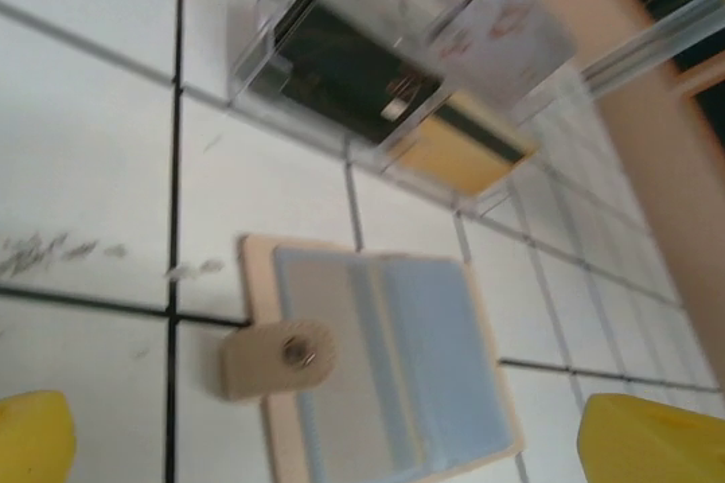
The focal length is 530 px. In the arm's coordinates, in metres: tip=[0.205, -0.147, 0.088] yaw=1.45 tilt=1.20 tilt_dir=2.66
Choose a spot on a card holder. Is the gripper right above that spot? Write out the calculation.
Card holder: at (390, 370)
Spot straight below the gripper: (119, 474)
Error right in the image: about 0.106 m
Error up in the image: about 0.051 m
Image right, in the arm's axes = (cos(yaw), sin(yaw)) = (cos(1.45), sin(1.45)) = (0.121, 0.993)
Image up, in the arm's axes = (-sin(yaw), cos(yaw)) = (-0.993, 0.121)
Move = error right * image right + error up * image up = 0.106 * (0.121, 0.993) + 0.051 * (-0.993, 0.121) = (-0.038, 0.111) m
Goal = tip + move = (0.205, -0.147) + (-0.038, 0.111) = (0.167, -0.036) m
Length of the move = sqrt((-0.038)^2 + 0.111^2) = 0.117 m
Lined up (within 0.02 m)? 0.117 >= 0.02, so no
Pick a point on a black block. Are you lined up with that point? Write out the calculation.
Black block: at (343, 73)
Spot straight below the gripper: (119, 474)
Error right in the image: about 0.053 m
Error up in the image: about 0.174 m
Image right, in the arm's axes = (cos(yaw), sin(yaw)) = (cos(1.45), sin(1.45)) = (0.121, 0.993)
Image up, in the arm's axes = (-sin(yaw), cos(yaw)) = (-0.993, 0.121)
Move = error right * image right + error up * image up = 0.053 * (0.121, 0.993) + 0.174 * (-0.993, 0.121) = (-0.166, 0.074) m
Goal = tip + move = (0.205, -0.147) + (-0.166, 0.074) = (0.039, -0.073) m
Length of the move = sqrt((-0.166)^2 + 0.074^2) = 0.182 m
Lined up (within 0.02 m)? 0.182 >= 0.02, so no
